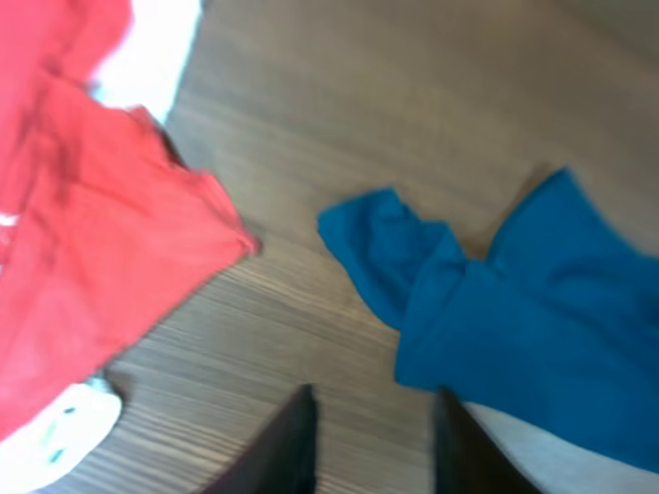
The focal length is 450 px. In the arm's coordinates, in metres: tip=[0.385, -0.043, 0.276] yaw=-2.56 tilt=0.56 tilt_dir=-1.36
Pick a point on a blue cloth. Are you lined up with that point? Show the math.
Blue cloth: pixel (580, 335)
Where the gripper would land: (299, 309)
Error right in the picture ≈ 0.255 m
Error up in the picture ≈ -0.023 m
Picture right, in the arm's axes = (cos(yaw), sin(yaw)) = (cos(-2.56), sin(-2.56)) = (-0.836, -0.549)
Picture up, in the arm's axes = (-sin(yaw), cos(yaw)) = (0.549, -0.836)
Move = error right × picture right + error up × picture up = 0.255 × (-0.836, -0.549) + (-0.023) × (0.549, -0.836) = (-0.226, -0.121) m
New position = tip + move = (0.385, -0.043) + (-0.226, -0.121) = (0.159, -0.164) m
Distance to move = √((-0.226)² + (-0.121)²) = 0.256 m
Lined up (within 0.02 m)? 0.256 ≥ 0.02, so no
